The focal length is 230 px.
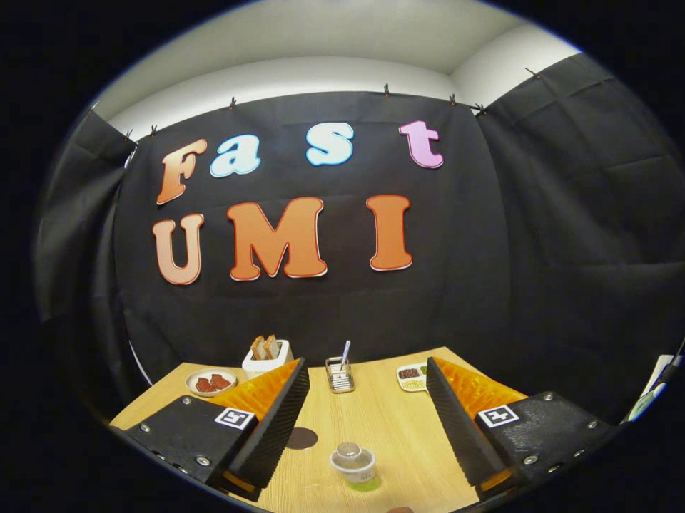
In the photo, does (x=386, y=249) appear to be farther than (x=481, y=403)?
Yes

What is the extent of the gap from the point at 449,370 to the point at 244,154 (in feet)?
3.30

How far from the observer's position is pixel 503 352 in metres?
0.76

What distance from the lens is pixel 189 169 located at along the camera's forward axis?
2.636 ft

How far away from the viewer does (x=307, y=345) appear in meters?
0.78

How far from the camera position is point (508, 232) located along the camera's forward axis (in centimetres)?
83.3

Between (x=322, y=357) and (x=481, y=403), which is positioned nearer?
(x=481, y=403)

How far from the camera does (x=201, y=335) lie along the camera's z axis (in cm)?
78.5

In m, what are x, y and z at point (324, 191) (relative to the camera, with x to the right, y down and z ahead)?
(-0.068, -0.265, 0.799)

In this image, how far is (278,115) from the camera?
32.54 inches

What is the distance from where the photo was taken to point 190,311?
787 millimetres

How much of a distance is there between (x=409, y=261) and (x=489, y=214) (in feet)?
1.45

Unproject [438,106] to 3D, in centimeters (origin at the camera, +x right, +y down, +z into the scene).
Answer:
(44.5, -87.6, 86.4)

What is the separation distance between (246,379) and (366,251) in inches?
26.35

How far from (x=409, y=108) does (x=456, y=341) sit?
1.20 metres

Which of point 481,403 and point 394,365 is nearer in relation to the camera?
point 481,403

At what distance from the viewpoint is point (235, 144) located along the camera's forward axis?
814 millimetres

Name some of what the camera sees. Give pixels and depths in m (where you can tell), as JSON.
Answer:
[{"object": "round plate", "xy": [211, 383], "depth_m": 0.578}, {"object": "white box", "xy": [265, 358], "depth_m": 0.558}, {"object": "table", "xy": [392, 419], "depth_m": 0.410}, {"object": "dark flat round disc", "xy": [301, 437]}, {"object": "bottle", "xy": [355, 464]}, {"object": "wire holder", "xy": [340, 376]}]
